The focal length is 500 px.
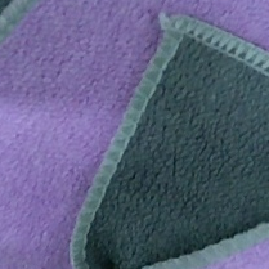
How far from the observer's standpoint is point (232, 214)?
5.86 inches

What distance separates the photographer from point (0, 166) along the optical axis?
158 mm

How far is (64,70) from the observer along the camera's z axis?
0.479 feet

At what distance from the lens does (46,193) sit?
15.8cm

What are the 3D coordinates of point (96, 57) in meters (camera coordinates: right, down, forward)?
(-0.011, -0.022, 0.144)

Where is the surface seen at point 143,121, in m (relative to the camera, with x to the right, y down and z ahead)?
(0.003, -0.004, 0.145)

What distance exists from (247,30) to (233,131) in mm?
29

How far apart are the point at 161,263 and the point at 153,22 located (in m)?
0.07

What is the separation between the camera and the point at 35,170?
0.513 feet

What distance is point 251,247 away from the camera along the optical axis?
0.490 feet

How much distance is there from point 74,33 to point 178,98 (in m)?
0.04

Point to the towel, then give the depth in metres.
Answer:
(27, 153), 0.155 metres

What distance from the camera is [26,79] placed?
14.9cm

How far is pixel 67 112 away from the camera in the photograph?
0.15 meters
